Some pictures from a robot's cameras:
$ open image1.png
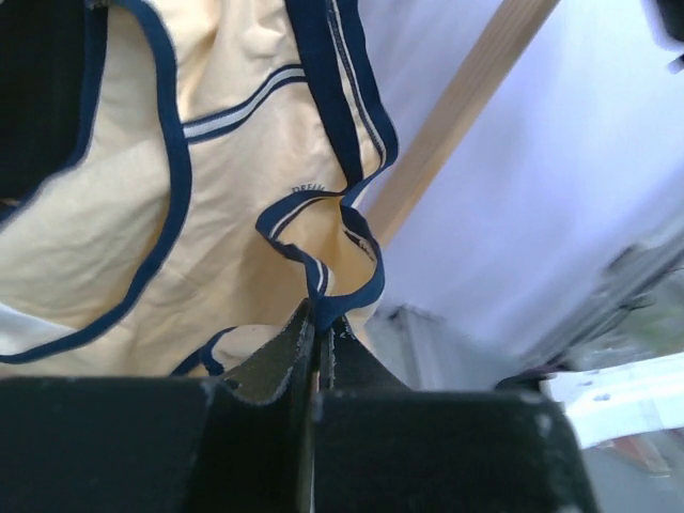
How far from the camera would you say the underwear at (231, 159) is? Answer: 18.1 centimeters
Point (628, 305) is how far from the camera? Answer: 68.8 centimeters
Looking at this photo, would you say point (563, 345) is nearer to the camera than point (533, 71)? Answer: no
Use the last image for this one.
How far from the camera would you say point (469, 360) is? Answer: 70.5 centimeters
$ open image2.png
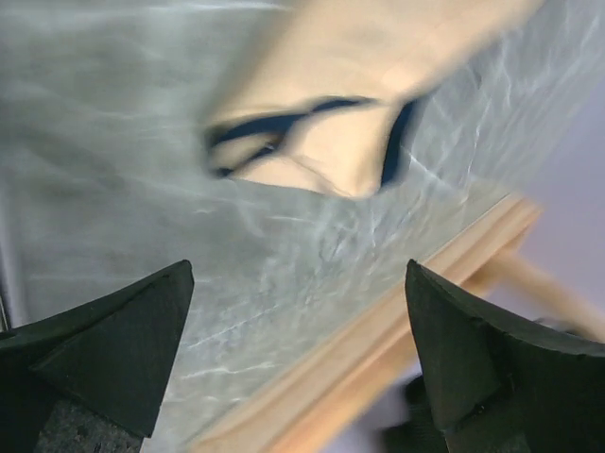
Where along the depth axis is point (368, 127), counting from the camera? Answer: 23.7 centimeters
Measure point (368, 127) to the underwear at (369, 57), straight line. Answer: 4.6 centimeters
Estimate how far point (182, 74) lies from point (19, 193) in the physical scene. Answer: 7.2 centimeters
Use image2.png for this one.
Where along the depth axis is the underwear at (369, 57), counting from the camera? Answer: 20.2 centimeters
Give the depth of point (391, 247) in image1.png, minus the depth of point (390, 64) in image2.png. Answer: 43.8 centimeters
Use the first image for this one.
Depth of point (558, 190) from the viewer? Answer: 61.8 centimeters
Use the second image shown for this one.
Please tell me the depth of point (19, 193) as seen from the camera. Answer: 12.9 centimeters
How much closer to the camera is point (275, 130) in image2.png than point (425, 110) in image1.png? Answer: 35.4 centimeters
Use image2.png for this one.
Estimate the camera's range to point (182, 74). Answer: 14.2 centimeters
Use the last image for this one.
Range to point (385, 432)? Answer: 60.2 centimeters
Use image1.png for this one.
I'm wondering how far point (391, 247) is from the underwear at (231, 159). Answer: 49.1 centimeters
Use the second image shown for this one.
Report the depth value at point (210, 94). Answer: 15.5 centimeters
